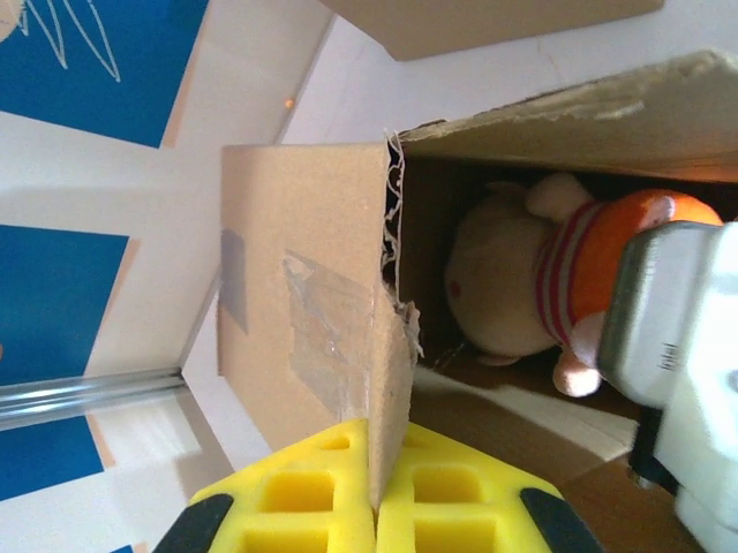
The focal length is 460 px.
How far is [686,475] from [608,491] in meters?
0.098

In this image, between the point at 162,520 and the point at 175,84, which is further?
the point at 162,520

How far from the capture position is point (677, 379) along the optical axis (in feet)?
0.303

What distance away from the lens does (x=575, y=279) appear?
208mm

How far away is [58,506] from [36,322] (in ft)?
0.746

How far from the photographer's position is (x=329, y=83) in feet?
1.767

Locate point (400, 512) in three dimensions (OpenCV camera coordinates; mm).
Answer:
(4, 31, 59)

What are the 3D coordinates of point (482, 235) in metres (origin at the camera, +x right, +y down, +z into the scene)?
(0.065, -0.023, 0.263)

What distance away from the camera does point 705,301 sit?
90 millimetres

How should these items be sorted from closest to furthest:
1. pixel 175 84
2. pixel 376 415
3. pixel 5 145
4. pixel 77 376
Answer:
pixel 376 415 < pixel 5 145 < pixel 175 84 < pixel 77 376

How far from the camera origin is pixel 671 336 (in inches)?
3.70

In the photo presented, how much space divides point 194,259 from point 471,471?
65.5 cm

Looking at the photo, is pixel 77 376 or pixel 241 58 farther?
pixel 77 376

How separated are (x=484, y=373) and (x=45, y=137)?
18.82 inches

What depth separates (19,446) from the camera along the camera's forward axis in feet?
1.899

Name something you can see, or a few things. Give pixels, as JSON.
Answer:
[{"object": "open box", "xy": [301, 312]}]

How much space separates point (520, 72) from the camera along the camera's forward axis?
38.2 cm

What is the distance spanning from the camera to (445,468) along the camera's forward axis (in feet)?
0.232
